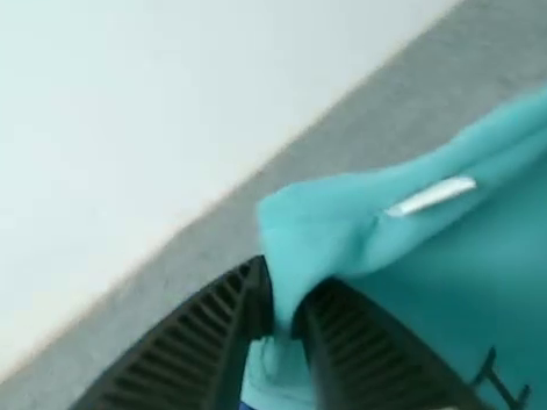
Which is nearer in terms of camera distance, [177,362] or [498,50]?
[177,362]

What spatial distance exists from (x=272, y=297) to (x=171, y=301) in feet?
1.089

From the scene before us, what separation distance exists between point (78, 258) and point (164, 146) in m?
0.136

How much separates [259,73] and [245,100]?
1.01 inches

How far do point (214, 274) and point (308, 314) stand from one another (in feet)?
1.040

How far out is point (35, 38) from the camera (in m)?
0.385

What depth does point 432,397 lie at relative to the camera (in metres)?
0.086

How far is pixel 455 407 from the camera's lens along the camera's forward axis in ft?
0.276

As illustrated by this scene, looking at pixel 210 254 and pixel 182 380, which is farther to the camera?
pixel 210 254

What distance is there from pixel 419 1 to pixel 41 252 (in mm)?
397

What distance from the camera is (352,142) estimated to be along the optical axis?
0.414 metres

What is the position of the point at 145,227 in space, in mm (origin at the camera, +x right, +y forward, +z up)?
(-116, 491, -20)

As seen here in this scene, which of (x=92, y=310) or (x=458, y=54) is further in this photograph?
(x=92, y=310)

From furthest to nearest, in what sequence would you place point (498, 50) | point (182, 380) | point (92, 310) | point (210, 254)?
point (92, 310) → point (210, 254) → point (498, 50) → point (182, 380)

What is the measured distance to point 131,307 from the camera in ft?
1.541

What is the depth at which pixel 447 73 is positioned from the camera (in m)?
0.392

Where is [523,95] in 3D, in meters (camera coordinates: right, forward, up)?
(0.166, 0.338, 0.073)

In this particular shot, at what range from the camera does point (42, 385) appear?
486 millimetres

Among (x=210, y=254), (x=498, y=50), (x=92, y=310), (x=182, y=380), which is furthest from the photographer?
(x=92, y=310)

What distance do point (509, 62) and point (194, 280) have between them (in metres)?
0.294

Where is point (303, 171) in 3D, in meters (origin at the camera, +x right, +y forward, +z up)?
(0.025, 0.430, 0.028)

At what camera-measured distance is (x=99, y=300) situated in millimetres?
505

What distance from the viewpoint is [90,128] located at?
432mm
